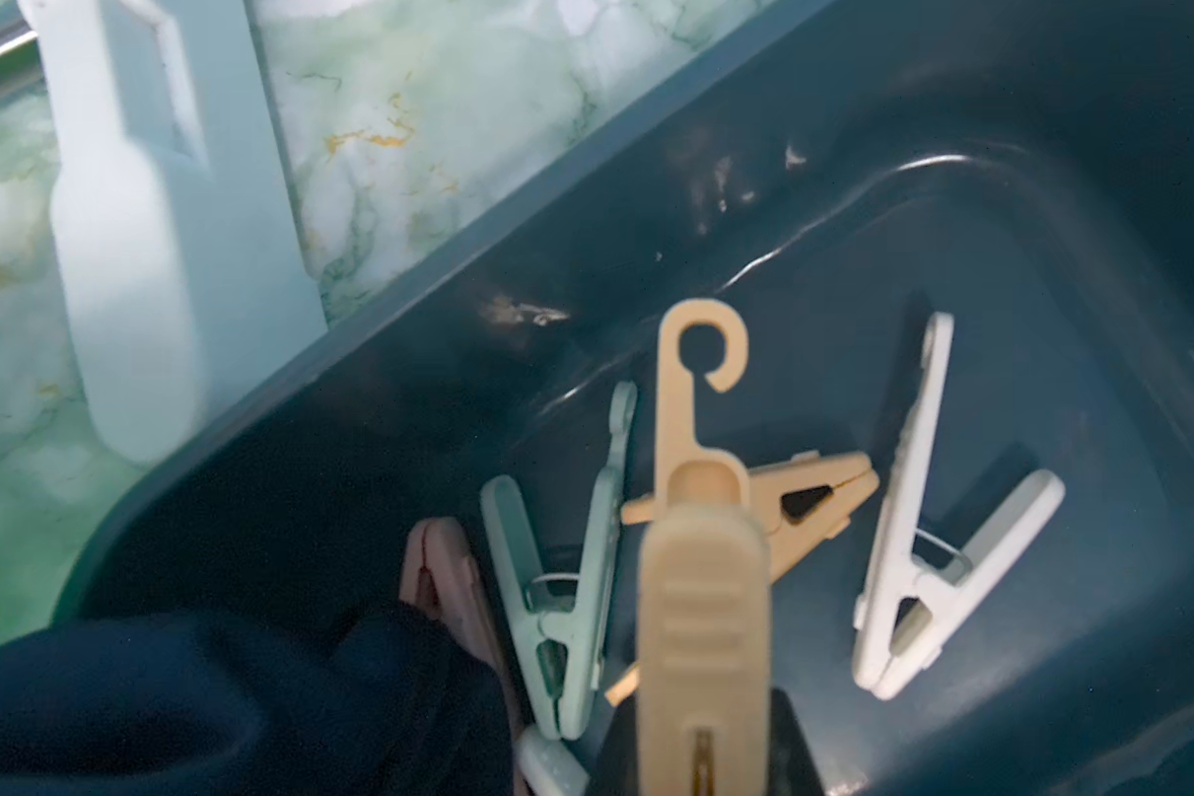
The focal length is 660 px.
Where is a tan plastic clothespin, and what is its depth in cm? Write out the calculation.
Location: (724, 610)
Endpoints: (638, 630), (769, 631)
Size in the image = √((769 - 638)² + (631 - 630)²) = 131 px
True size ≈ 1.4 cm
Distance = focal length · true size / size in the image = 660 · 1.4 / 131 = 7.1 cm
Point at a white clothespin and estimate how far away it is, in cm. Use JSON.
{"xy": [894, 647], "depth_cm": 14.4}
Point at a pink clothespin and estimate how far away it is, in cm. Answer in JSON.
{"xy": [441, 585], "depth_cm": 15.6}
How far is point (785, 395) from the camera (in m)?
0.158
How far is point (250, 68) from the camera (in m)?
0.180
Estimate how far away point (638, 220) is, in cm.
13.1
